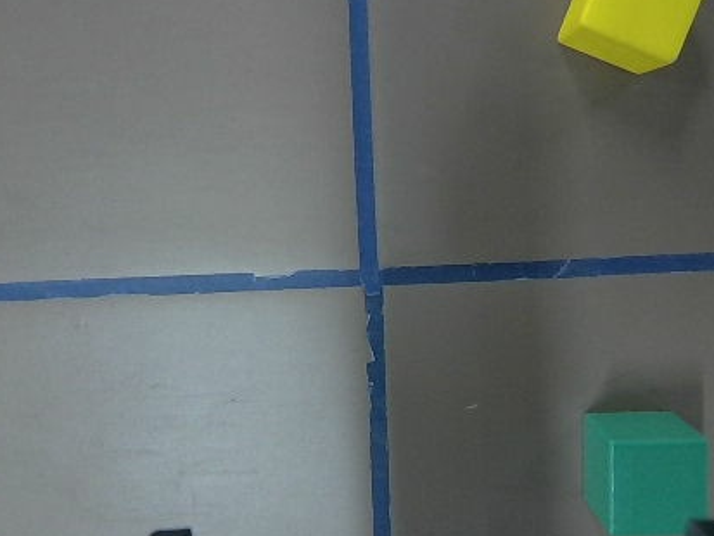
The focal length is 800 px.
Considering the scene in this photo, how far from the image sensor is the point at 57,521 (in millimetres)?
451

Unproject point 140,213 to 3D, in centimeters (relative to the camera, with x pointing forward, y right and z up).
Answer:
(43.0, -11.5, 2.9)

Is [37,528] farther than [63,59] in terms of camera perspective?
Yes

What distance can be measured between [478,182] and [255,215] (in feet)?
0.40

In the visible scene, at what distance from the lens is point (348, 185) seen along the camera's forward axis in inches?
16.79

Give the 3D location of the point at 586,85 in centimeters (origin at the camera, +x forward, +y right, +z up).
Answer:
(41.9, 12.2, 9.6)

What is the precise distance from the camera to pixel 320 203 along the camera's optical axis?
42.8cm

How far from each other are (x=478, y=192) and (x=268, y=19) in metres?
0.14

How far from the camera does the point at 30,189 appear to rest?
1.406ft

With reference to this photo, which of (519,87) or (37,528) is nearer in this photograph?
(519,87)

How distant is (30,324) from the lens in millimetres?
438

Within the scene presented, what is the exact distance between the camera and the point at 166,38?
0.42 metres

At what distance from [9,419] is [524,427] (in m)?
0.28

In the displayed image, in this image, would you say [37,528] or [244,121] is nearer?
[244,121]

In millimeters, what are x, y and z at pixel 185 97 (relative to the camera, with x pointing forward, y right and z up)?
(422, -90, 90)

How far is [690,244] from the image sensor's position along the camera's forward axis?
42.8 centimetres

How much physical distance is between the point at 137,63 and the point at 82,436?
0.20m

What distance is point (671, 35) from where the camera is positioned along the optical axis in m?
0.36

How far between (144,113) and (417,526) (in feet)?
0.89

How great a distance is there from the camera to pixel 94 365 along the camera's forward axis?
440 mm

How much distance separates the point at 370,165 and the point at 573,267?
122mm
